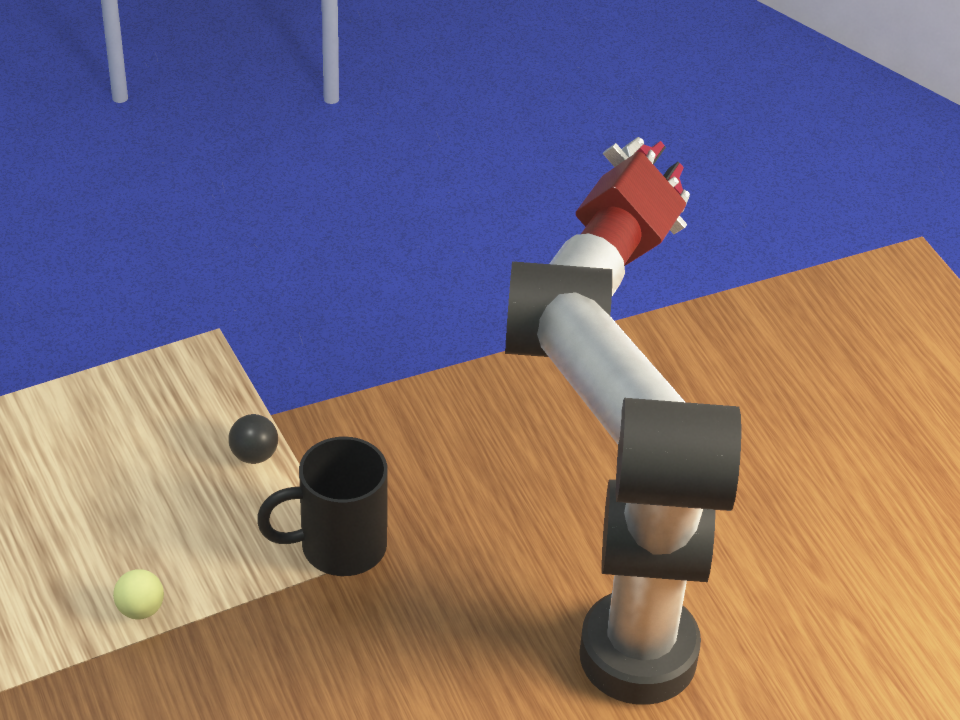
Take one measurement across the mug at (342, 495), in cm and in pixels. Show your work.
Real size: about 10.9 cm
Edge pixels: (306, 557), (372, 445)
Size in the image = sqrt((372 - 306)^2 + (557 - 445)^2) = 130 px
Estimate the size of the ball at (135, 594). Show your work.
Real size: about 3.9 cm
Edge pixels: (113, 594), (163, 594)
Size in the image = 163 - 113 = 50 px
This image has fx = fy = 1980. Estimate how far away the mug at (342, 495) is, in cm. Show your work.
Depth = focal length * real size / size in the image = 1980 * 10.9 / 130 = 166.0 cm
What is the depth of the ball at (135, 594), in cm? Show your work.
Depth = focal length * real size / size in the image = 1980 * 3.9 / 50 = 154.4 cm
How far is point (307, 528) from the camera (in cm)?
160.5
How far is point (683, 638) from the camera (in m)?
1.551
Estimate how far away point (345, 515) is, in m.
1.572
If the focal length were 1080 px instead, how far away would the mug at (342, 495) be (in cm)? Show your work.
Depth = focal length * real size / size in the image = 1080 * 10.9 / 130 = 90.6 cm
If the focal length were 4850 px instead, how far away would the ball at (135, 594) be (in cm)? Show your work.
Depth = focal length * real size / size in the image = 4850 * 3.9 / 50 = 378.3 cm
